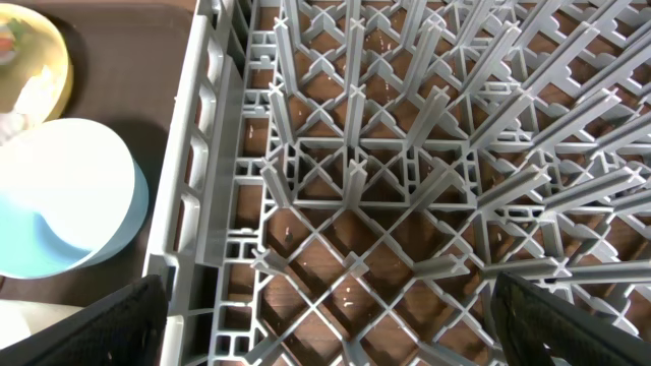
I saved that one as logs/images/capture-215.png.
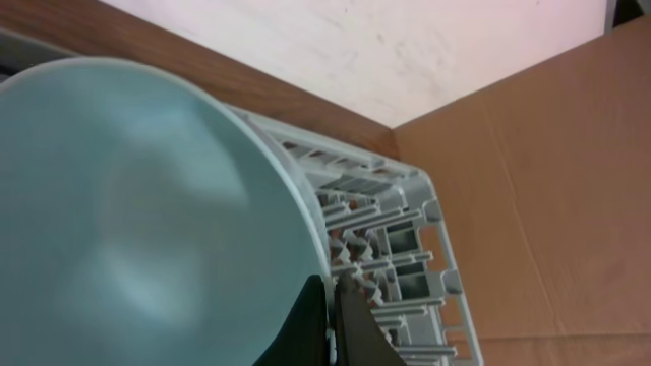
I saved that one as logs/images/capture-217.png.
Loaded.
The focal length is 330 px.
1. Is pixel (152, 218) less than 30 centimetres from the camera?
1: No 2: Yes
2: Yes
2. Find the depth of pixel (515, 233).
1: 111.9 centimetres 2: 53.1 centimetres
2: 53.1 centimetres
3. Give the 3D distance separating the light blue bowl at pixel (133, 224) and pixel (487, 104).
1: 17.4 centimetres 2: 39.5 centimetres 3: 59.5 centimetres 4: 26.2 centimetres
3: 59.5 centimetres
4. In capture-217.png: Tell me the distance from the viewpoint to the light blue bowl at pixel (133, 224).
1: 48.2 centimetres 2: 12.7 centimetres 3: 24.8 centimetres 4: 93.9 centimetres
2: 12.7 centimetres
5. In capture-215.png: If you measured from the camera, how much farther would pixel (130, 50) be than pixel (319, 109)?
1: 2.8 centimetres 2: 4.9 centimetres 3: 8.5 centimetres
2: 4.9 centimetres
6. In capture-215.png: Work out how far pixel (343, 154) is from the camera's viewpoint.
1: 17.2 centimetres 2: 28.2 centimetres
2: 28.2 centimetres
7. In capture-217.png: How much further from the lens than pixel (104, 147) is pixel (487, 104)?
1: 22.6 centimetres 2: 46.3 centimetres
2: 46.3 centimetres
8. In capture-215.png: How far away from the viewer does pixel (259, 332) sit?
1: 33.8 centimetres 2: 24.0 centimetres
2: 24.0 centimetres
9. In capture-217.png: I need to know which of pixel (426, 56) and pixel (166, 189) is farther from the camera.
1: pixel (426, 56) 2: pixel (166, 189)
1: pixel (426, 56)
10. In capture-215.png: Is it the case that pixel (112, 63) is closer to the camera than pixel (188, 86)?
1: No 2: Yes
1: No
